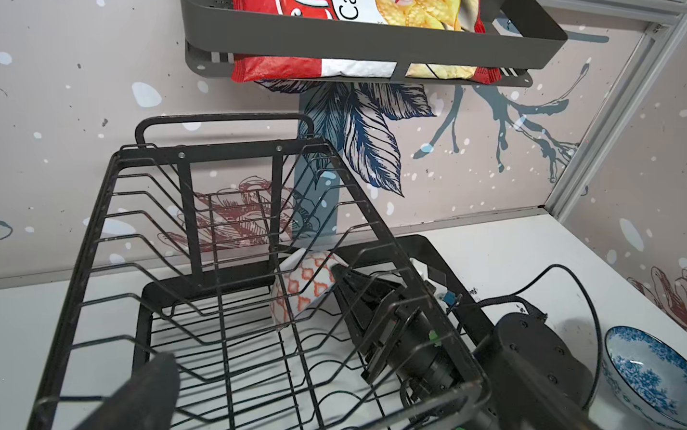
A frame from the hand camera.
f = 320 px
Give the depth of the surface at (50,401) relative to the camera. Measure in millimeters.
144 millimeters
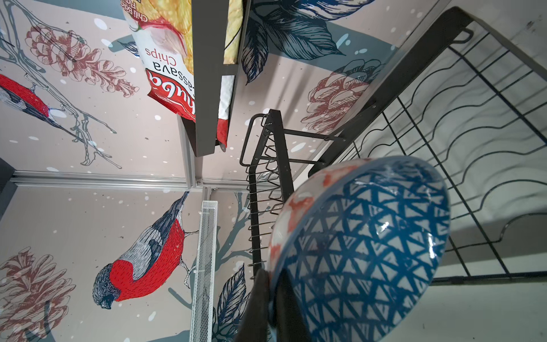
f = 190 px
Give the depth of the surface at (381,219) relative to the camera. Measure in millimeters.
135 millimeters
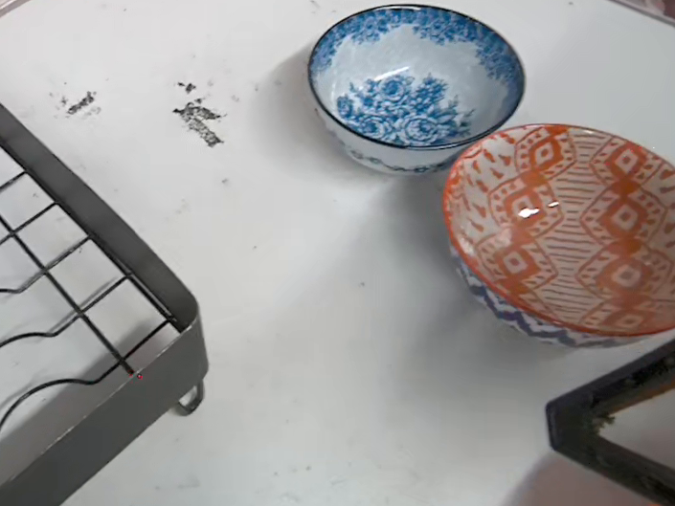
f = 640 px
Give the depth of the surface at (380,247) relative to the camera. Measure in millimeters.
397 millimeters
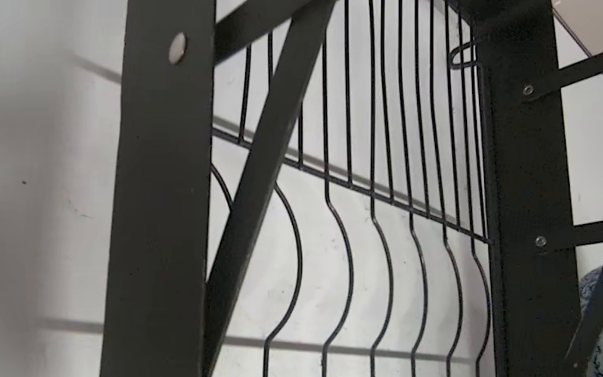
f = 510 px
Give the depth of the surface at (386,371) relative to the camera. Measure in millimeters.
285 millimeters
